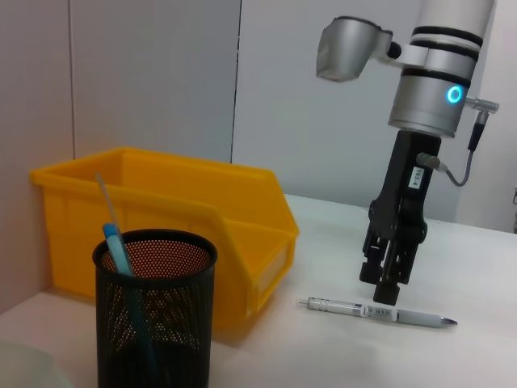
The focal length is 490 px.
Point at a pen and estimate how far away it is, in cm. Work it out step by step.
Position in the image: (380, 311)
Opposite edges: (298, 302), (456, 324)
Size in pixels = √((456 − 298)² + (324 − 302)²) = 160 px
Actual size ≈ 14.9 cm
Depth = focal length × actual size / size in pixels = 490 × 14.9 / 160 = 45.6 cm
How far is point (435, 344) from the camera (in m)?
0.440
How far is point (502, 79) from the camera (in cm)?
214.1
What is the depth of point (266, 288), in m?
0.440
